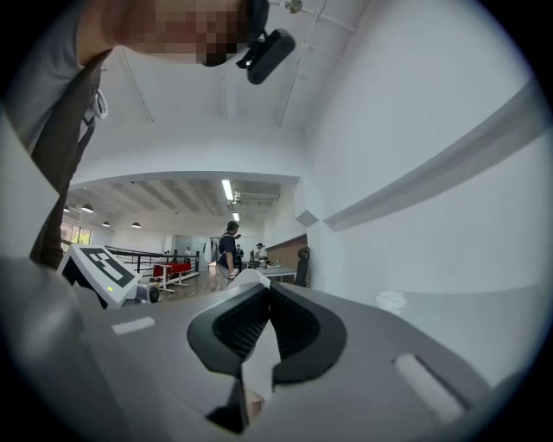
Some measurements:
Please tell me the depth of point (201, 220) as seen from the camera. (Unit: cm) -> 514.5 cm.
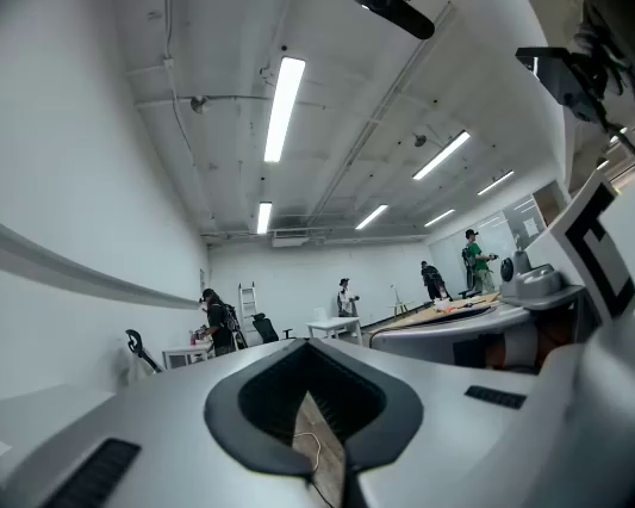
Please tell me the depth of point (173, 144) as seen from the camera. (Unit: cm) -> 154.8 cm.
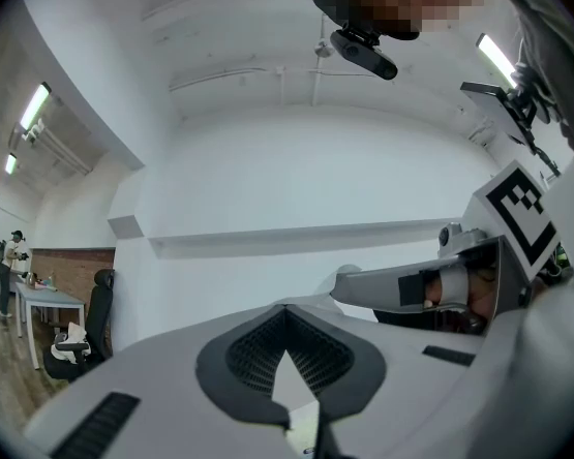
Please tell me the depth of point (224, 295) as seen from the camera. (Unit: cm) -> 107.9 cm.
